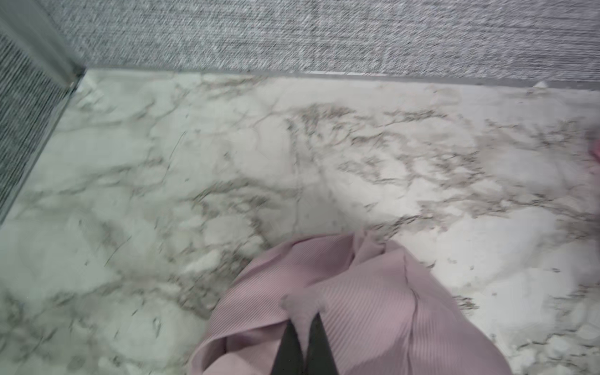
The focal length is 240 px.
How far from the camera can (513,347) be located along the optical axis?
244 mm

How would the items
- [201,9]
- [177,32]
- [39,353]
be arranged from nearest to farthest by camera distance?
1. [39,353]
2. [201,9]
3. [177,32]

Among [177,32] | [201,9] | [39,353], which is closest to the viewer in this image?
[39,353]

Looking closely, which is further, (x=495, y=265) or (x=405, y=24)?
(x=405, y=24)

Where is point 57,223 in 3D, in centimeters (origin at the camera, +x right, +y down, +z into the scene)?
(-28.7, 3.9, 28.4)

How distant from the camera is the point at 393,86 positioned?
15.42 inches

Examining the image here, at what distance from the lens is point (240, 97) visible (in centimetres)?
37.3

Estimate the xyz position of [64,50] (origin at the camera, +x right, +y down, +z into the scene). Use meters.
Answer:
(-0.379, -0.207, 0.388)

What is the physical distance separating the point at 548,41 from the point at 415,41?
8.28 inches

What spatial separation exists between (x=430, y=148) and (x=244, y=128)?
27.0 centimetres

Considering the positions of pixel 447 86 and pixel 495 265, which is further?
pixel 447 86

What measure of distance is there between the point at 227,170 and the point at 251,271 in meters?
0.14

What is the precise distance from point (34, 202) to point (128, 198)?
0.361 ft

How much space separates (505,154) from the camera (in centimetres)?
34.2

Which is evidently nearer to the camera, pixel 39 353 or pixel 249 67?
pixel 39 353

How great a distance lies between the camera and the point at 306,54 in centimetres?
40.5

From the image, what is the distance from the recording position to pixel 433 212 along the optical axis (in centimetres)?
30.2

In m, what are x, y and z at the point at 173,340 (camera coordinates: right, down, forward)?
(-0.127, 0.143, 0.239)

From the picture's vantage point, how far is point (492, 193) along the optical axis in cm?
31.6

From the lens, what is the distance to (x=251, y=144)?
13.26 inches

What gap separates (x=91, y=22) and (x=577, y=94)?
78.6 cm

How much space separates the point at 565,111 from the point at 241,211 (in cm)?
52.5

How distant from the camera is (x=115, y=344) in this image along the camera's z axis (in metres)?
0.24
